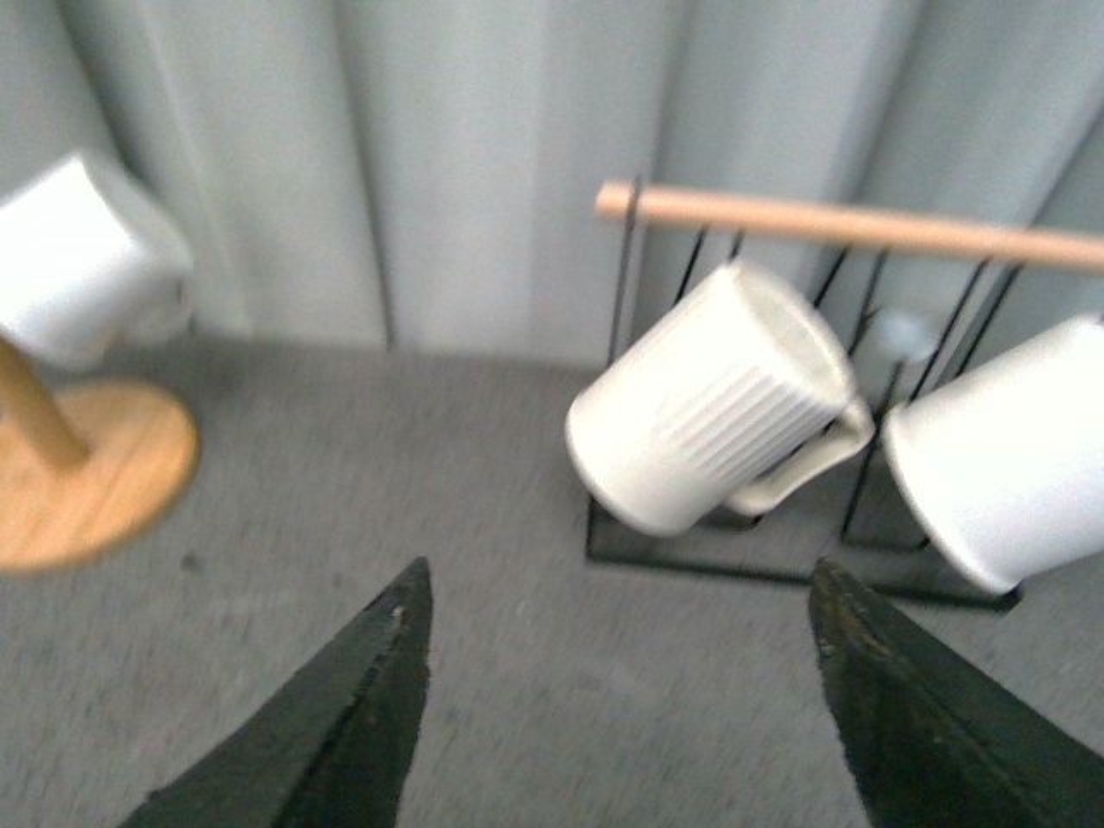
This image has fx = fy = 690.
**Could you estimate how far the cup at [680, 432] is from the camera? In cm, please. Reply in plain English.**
The estimated depth of the cup at [680, 432] from the camera is 26.8 cm.

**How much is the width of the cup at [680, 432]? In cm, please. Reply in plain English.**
The cup at [680, 432] is approximately 11.9 cm in width.

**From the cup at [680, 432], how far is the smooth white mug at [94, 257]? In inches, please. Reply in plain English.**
The segment joining the cup at [680, 432] and the smooth white mug at [94, 257] has a length of 9.9 in.

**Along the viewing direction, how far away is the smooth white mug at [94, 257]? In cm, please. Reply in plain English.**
In this image, the depth of the smooth white mug at [94, 257] is roughly 28.3 cm.

